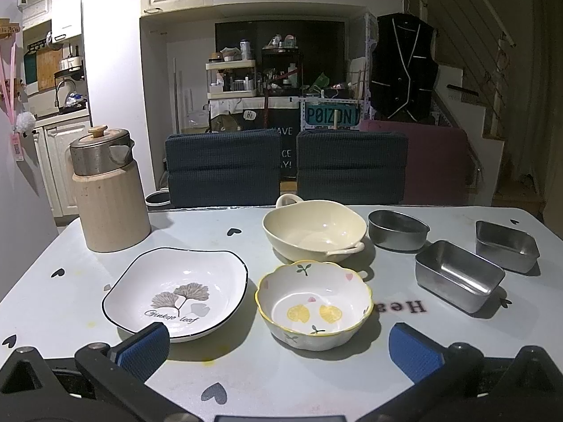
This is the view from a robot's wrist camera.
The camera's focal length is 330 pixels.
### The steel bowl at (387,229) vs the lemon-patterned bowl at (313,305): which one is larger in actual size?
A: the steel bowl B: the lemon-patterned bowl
B: the lemon-patterned bowl

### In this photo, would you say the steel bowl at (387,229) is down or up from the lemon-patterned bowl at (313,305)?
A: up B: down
A: up

